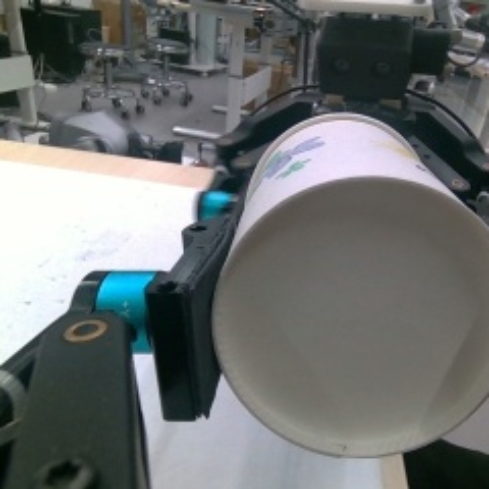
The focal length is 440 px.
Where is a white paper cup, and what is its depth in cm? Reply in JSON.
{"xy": [365, 304], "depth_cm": 8.0}
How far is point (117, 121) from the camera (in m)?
1.89
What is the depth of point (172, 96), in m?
3.55
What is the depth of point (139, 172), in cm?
52.4
